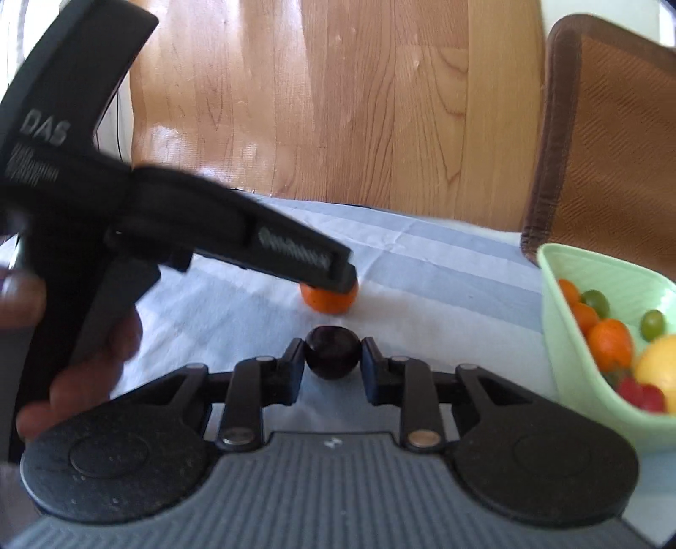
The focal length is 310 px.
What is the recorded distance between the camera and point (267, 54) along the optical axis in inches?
14.85

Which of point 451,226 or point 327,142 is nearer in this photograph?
point 451,226

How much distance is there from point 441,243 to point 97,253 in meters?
0.320

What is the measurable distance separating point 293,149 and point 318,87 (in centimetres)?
10.2

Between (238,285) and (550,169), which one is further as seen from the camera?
(550,169)

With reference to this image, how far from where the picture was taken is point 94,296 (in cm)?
7.0

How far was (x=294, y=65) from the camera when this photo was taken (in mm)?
371

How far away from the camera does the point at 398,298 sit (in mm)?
232

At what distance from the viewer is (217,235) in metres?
0.075

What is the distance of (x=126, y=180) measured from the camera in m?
0.063

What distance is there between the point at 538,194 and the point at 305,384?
0.336m

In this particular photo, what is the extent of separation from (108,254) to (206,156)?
51.3 centimetres

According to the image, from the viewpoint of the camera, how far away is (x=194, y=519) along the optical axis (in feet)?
0.111

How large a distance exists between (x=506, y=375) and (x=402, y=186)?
0.960 feet

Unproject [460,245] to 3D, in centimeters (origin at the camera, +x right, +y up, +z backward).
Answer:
(14.4, 2.8, -32.7)

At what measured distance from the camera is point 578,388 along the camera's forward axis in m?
0.109

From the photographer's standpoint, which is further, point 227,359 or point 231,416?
point 227,359

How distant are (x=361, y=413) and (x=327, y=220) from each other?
0.267 metres

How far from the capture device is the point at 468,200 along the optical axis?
365mm

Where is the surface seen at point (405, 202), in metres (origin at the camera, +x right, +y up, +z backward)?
(0.101, 0.092, -0.406)

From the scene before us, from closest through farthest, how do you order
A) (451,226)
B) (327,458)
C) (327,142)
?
(327,458)
(451,226)
(327,142)

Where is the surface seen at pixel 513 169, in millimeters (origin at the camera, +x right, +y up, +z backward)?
(220, 122, -318)

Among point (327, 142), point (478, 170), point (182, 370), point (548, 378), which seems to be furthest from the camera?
point (327, 142)
